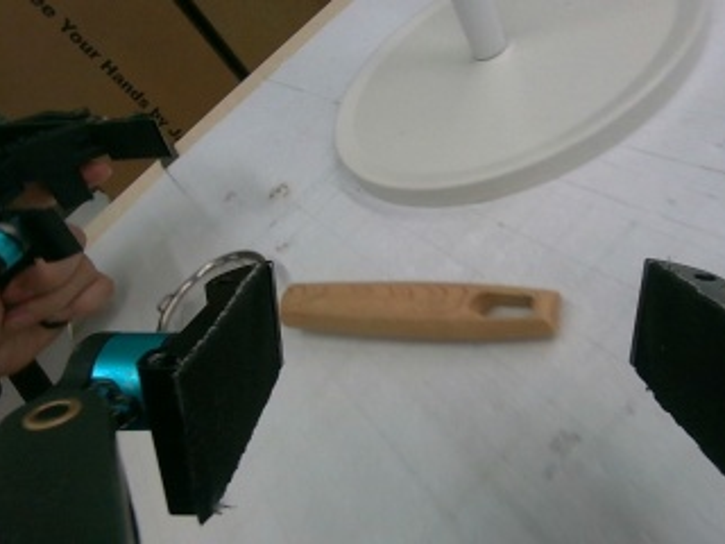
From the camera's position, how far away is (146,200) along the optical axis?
440 mm

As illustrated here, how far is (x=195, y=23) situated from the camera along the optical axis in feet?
5.527

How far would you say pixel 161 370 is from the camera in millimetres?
65

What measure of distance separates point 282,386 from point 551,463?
121 mm

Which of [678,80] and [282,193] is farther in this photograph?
[282,193]

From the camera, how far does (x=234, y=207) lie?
1.139 feet

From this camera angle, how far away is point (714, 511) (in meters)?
0.114

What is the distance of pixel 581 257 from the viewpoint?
176mm

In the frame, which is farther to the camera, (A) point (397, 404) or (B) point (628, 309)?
(A) point (397, 404)

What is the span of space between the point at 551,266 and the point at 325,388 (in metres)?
0.104

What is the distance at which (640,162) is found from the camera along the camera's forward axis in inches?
7.34

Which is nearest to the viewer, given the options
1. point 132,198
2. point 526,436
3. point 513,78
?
point 526,436

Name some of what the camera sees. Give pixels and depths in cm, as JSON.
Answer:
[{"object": "handle", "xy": [420, 309], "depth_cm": 18.2}]

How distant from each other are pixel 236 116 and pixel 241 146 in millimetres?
57

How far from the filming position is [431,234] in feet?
0.743

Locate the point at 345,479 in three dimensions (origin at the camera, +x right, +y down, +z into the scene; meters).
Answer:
(-0.006, 0.074, 0.177)

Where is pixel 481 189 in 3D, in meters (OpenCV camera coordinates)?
(0.053, -0.037, 0.216)

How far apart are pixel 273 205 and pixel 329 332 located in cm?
12.5
